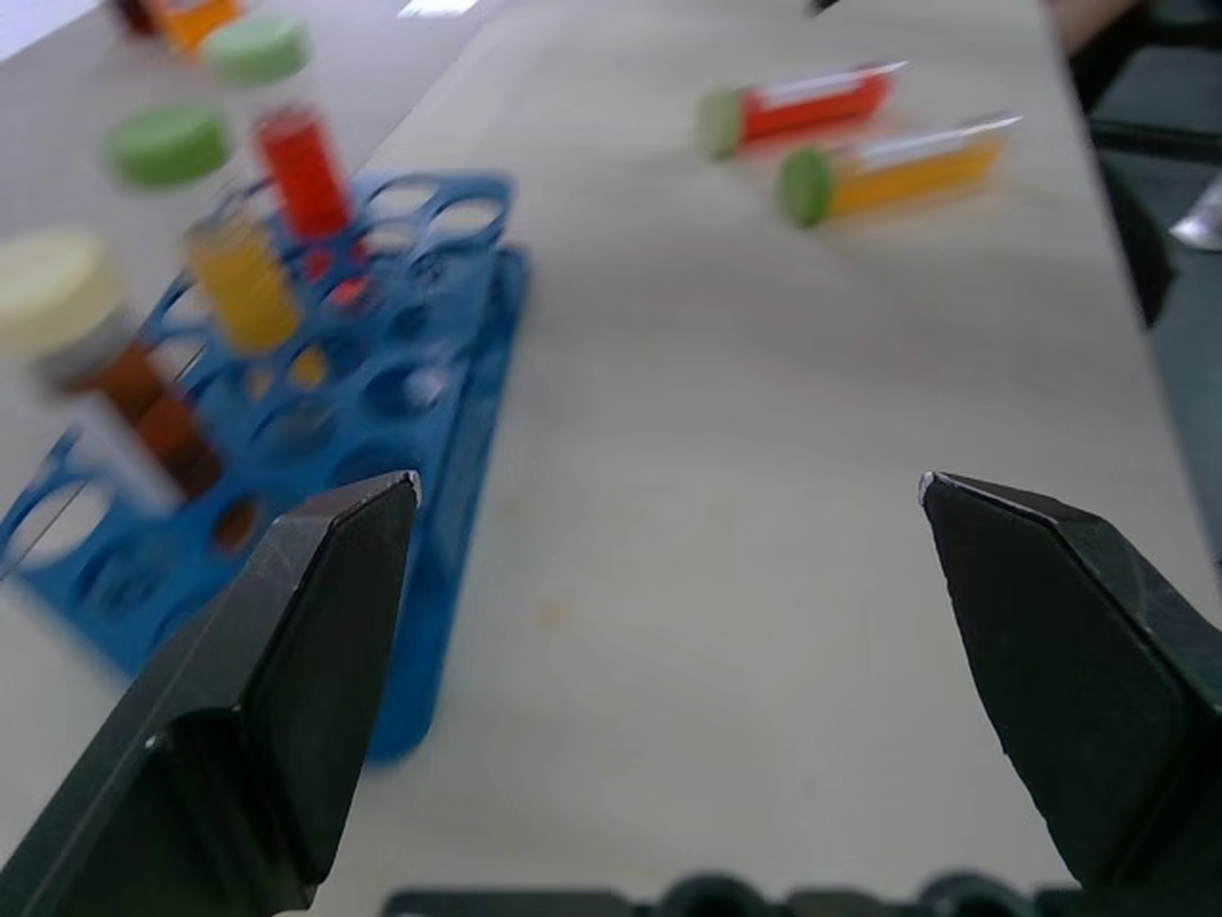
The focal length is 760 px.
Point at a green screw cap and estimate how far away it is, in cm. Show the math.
Pixel: (808, 180)
Edge pixels: (806, 149), (806, 226)
Size in the image = 226 - 149 = 77 px
Real size ≈ 3.5 cm
Distance = focal length * real size / size in the image = 760 * 3.5 / 77 = 34.5 cm
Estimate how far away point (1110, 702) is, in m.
0.067
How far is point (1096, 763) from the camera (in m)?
0.069
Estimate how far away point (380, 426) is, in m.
0.241
